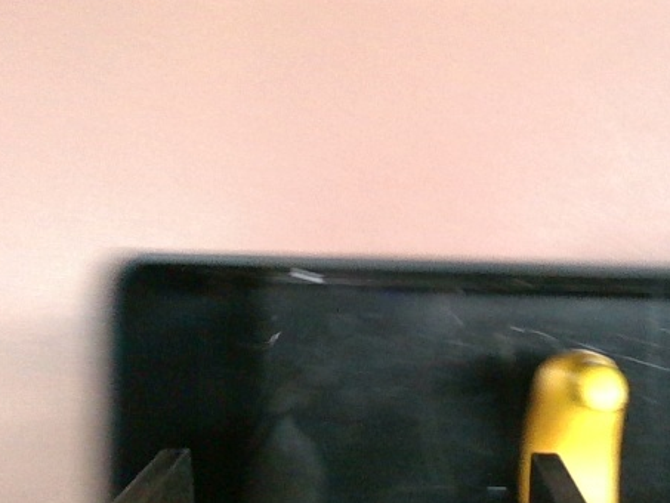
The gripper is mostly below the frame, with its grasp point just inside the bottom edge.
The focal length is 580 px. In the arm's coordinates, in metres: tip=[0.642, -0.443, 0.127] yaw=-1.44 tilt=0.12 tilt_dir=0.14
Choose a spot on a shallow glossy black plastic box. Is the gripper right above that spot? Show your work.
Shallow glossy black plastic box: pixel (407, 351)
Going straight down, the gripper lands at: (377, 397)
Offset right in the image ≈ 0.015 m
Offset up in the image ≈ 0.023 m
Image right, in the arm's axes = (cos(yaw), sin(yaw)) = (cos(-1.44), sin(-1.44)) = (0.130, -0.991)
Image up, in the arm's axes = (-sin(yaw), cos(yaw)) = (0.991, 0.130)
Move = offset right × image right + offset up × image up = 0.015 × (0.130, -0.991) + 0.023 × (0.991, 0.130) = (0.025, -0.012) m
New position = tip + move = (0.642, -0.443) + (0.025, -0.012) = (0.667, -0.455) m
Length of the move = √(0.025² + (-0.012)²) = 0.028 m
Lined up (within 0.02 m)? 0.028 ≥ 0.02, so no
